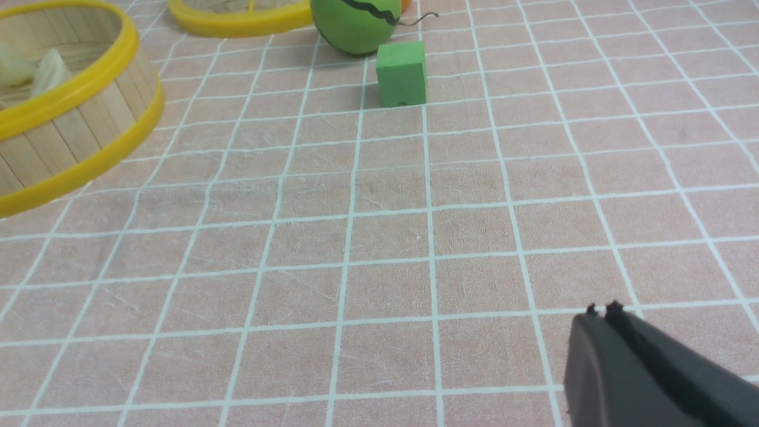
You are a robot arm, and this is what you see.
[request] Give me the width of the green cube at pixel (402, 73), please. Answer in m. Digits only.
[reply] 0.035
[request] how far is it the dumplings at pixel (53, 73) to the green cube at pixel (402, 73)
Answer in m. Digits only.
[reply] 0.265
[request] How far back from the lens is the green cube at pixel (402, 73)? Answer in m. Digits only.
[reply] 0.390
